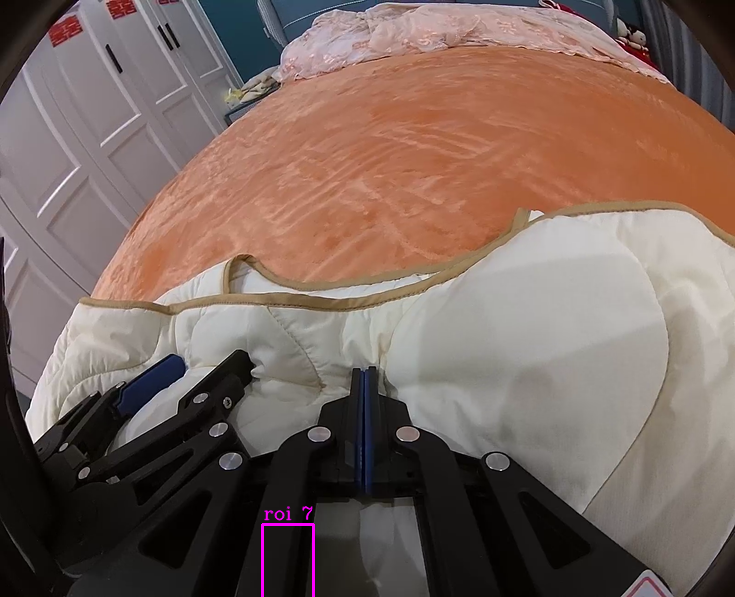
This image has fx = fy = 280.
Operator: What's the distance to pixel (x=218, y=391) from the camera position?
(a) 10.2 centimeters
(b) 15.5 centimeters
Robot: a
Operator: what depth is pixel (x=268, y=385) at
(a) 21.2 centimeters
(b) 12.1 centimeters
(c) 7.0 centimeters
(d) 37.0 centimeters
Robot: b
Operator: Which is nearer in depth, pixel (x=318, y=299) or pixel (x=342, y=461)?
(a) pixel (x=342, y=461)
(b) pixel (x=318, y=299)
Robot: a
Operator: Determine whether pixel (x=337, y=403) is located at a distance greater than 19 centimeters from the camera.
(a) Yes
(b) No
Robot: b
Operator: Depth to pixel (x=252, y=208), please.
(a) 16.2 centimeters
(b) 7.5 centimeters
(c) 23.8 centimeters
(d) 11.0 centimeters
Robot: c
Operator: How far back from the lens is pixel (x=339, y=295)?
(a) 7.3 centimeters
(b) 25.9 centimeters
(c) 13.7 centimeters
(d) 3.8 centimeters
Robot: c
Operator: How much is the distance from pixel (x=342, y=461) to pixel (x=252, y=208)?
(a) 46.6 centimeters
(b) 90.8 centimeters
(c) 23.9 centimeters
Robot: c
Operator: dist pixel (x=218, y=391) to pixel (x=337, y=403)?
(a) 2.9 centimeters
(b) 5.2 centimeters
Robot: b
